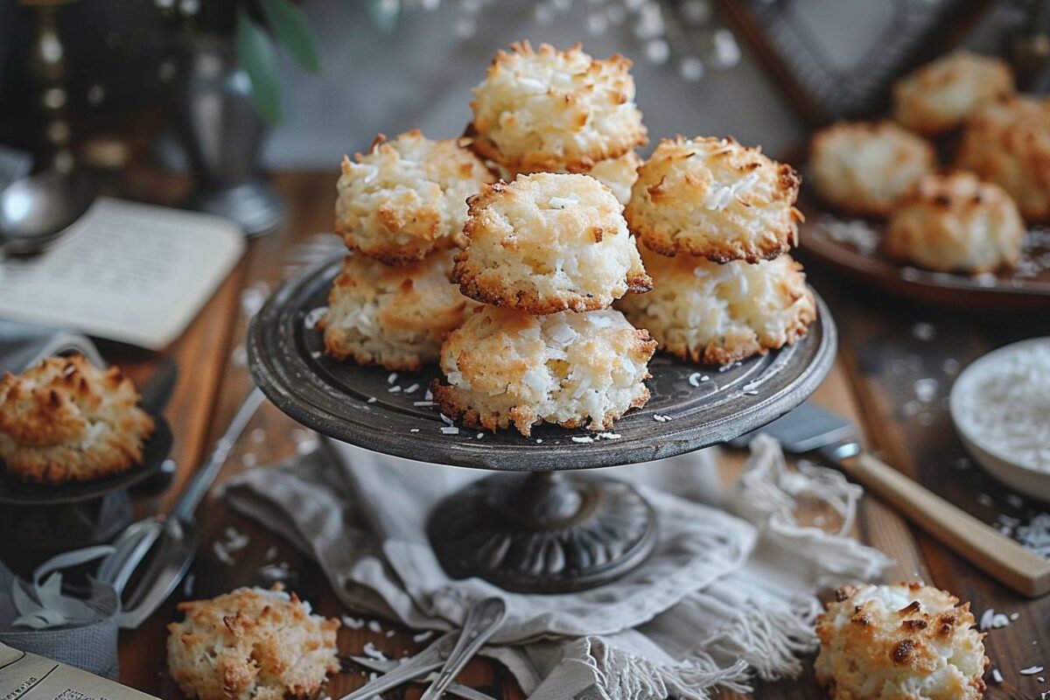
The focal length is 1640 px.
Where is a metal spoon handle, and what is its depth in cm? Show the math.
Pixel: (216, 458)
Edges: (178, 519), (259, 389)
Size in the image = √((259 - 178)² + (519 - 389)²) = 153 px
Real size ≈ 5.7 cm
Distance from the camera = focal length · real size / size in the image = 1640 · 5.7 / 153 = 61.1 cm
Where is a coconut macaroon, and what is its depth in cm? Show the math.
Pixel: (542, 369)
Edges: (431, 386), (646, 365)
Size in the image = √((646 - 431)² + (386 - 365)²) = 216 px
Real size ≈ 6.3 cm
Distance from the camera = focal length · real size / size in the image = 1640 · 6.3 / 216 = 47.8 cm
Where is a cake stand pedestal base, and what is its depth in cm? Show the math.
Pixel: (542, 530)
Edges: (427, 532), (654, 530)
Size in the image = √((654 - 427)² + (532 - 530)²) = 227 px
Real size ≈ 7.9 cm
Distance from the camera = focal length · real size / size in the image = 1640 · 7.9 / 227 = 57.1 cm
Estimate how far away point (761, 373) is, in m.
0.51
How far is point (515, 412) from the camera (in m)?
0.47
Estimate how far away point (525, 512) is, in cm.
57.4
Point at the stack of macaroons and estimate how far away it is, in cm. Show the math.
Pixel: (545, 309)
Edges: (530, 432), (556, 174)
Size in the image = √((556 - 530)² + (432 - 174)²) = 259 px
Real size ≈ 7.5 cm
Distance from the camera = focal length · real size / size in the image = 1640 · 7.5 / 259 = 47.5 cm
